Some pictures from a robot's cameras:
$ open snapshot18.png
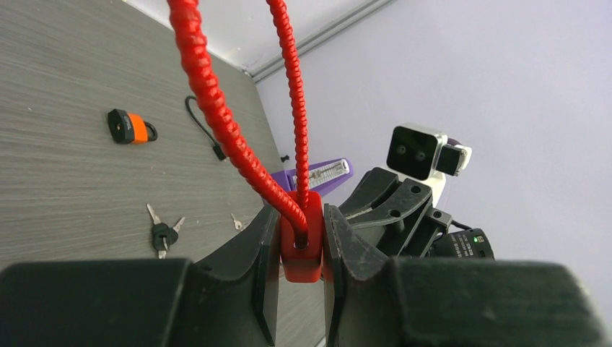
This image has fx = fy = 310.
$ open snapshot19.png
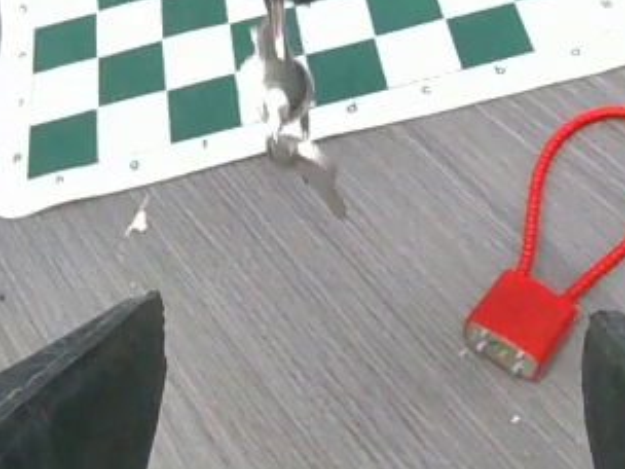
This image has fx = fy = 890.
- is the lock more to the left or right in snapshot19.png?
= right
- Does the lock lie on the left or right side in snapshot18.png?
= left
